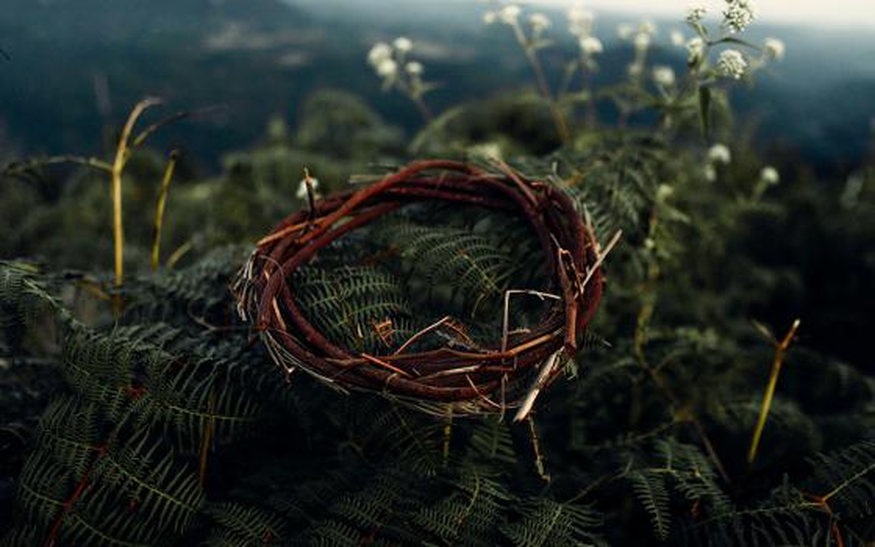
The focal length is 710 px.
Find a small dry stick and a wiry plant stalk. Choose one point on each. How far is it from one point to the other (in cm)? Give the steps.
Small dry stick: pixel (771, 388), depth ≈ 54.3 cm
Wiry plant stalk: pixel (117, 191), depth ≈ 62.0 cm
Gap in the image plane ≈ 55.7 cm
Depth gap = 62.0 − 54.3 = 7.7 cm
Total distance = √(gap in the image plane² + depth gap²) = √(55.7² + 7.7²) = 56.2 cm
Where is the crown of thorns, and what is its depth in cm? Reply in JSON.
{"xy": [442, 364], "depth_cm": 41.4}
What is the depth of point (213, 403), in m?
0.468
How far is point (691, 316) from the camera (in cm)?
91.2
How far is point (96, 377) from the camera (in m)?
0.465
